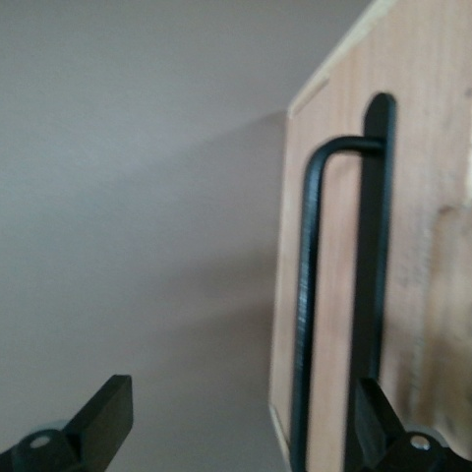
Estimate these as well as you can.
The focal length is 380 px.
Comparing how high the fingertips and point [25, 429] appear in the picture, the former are higher.
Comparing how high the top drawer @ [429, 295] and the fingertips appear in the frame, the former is higher.
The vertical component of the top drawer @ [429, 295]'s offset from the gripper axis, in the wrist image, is 35 millimetres up.
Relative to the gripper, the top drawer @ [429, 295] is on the right.
